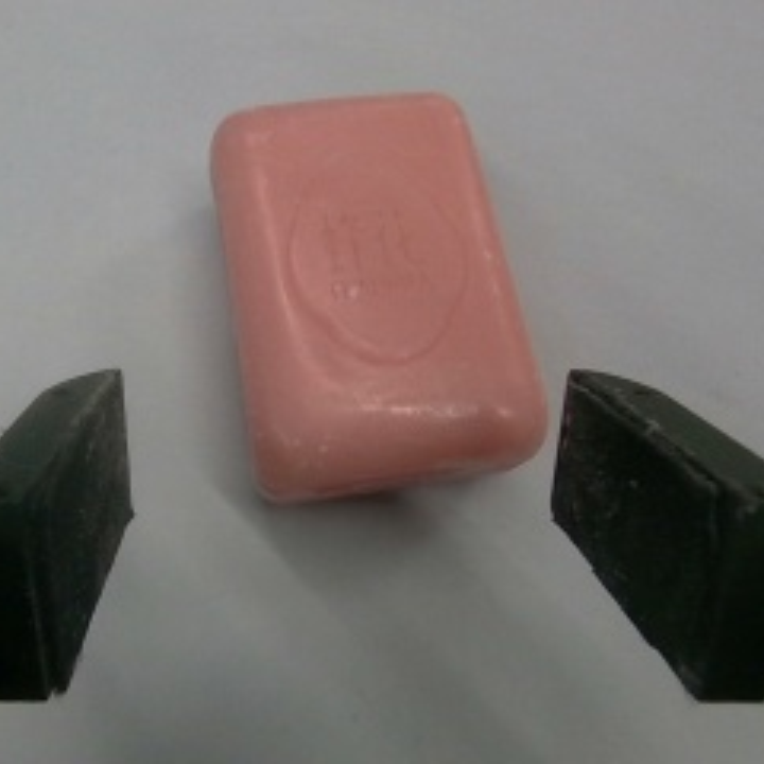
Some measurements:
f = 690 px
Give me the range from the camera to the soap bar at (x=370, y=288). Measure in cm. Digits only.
12.1
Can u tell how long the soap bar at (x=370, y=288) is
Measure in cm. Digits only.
7.4
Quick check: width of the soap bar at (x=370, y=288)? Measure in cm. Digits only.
4.9
